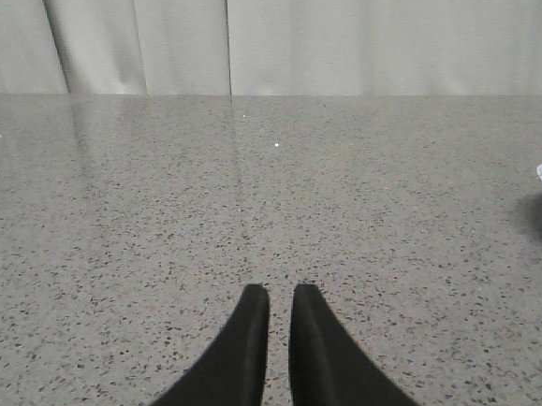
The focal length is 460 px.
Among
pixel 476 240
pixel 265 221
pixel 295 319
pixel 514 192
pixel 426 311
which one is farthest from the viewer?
pixel 514 192

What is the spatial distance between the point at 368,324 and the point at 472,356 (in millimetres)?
47

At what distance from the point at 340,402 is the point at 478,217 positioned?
10.88 inches

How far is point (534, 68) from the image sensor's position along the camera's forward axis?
56.6cm

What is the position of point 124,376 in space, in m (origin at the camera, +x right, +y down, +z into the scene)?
(-0.063, 0.074, 0.203)

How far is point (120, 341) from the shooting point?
0.222 m

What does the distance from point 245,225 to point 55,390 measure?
149mm

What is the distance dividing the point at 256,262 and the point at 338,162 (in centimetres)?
16.6

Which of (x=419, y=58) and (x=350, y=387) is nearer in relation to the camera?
(x=350, y=387)

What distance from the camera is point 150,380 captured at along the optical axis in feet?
0.660

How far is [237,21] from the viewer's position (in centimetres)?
57.7

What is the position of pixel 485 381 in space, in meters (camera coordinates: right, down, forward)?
(0.089, 0.074, 0.193)

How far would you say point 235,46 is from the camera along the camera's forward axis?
59.2cm

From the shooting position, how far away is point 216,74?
61.0 cm

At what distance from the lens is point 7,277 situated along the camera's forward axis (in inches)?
10.68

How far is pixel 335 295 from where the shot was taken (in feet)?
0.806

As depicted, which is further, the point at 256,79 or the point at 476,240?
the point at 256,79

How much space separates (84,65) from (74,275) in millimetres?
442

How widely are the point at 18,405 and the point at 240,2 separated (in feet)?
1.648

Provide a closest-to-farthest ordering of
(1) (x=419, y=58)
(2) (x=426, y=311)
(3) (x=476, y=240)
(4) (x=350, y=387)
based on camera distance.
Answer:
(4) (x=350, y=387) < (2) (x=426, y=311) < (3) (x=476, y=240) < (1) (x=419, y=58)

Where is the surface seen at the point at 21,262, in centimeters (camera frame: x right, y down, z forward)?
(-15.0, 3.5, 28.5)

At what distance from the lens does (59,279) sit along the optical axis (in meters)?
0.268
